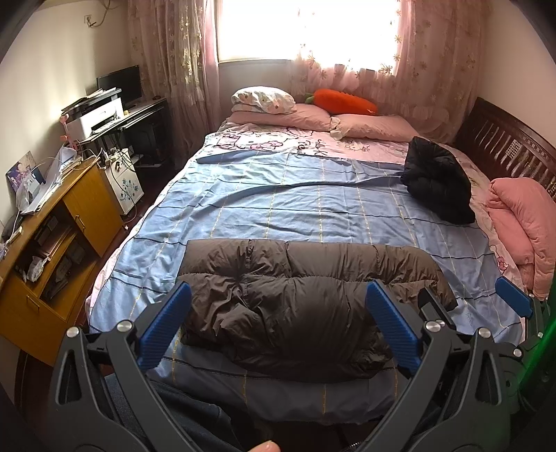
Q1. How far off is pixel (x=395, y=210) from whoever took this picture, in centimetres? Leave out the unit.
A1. 72.3

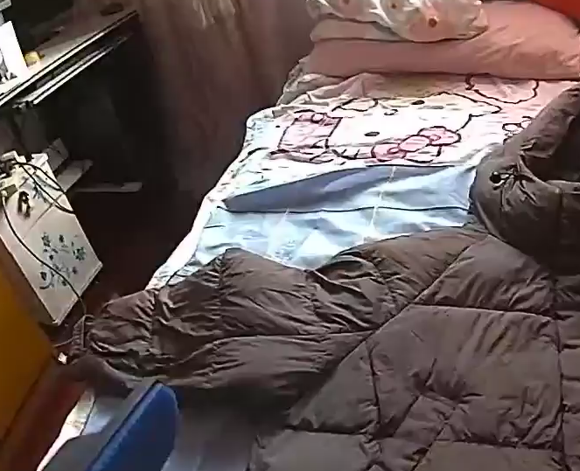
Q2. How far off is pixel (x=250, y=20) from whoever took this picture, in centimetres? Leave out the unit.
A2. 165.8

